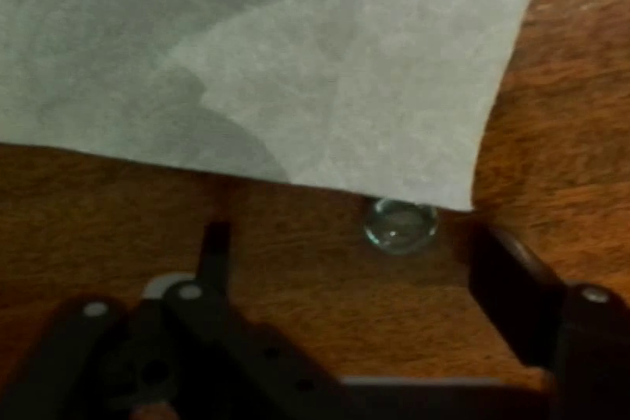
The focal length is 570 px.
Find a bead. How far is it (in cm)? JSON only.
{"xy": [400, 227], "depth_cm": 16.2}
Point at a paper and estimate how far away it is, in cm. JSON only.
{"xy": [131, 34], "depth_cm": 14.3}
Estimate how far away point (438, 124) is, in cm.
14.8
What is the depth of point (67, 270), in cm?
17.8
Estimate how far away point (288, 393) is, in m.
0.084
